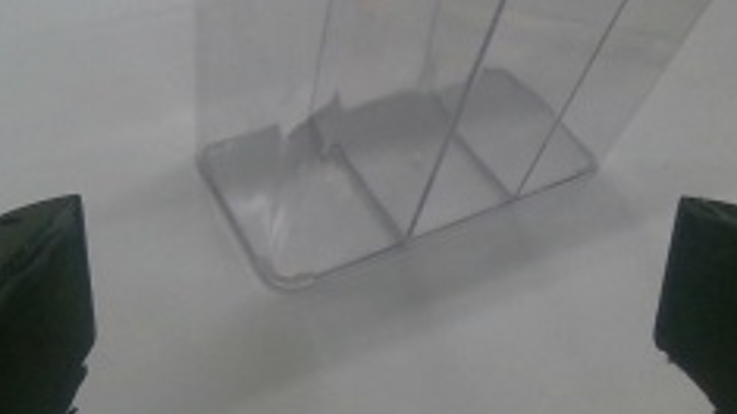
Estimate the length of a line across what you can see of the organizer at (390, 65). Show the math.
Actual size ≈ 13.0 cm
Opposite edges: (199, 65), (666, 65)
Size in the image = 666 - 199 = 467 px
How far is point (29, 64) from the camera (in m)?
0.231
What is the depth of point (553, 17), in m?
0.146
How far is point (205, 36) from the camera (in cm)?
16.9
